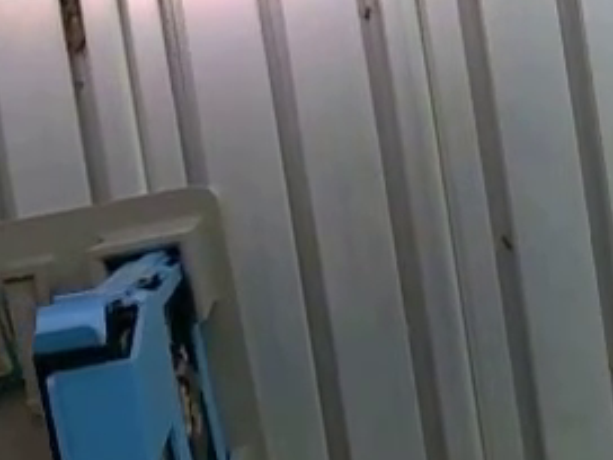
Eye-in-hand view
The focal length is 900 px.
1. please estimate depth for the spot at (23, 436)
36.2 cm
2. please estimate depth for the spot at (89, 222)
35.6 cm
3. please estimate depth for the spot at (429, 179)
36.8 cm
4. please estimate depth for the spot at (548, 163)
36.9 cm
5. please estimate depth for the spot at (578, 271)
37.3 cm
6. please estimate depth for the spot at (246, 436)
37.0 cm
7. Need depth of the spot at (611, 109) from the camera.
36.7 cm
